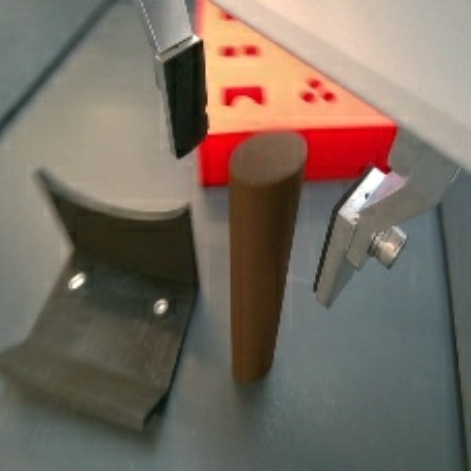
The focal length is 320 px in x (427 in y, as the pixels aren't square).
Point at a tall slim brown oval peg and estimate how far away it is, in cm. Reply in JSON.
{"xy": [268, 169], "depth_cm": 12.6}
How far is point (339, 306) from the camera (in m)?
0.272
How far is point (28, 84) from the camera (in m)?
0.412
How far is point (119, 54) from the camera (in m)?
0.458
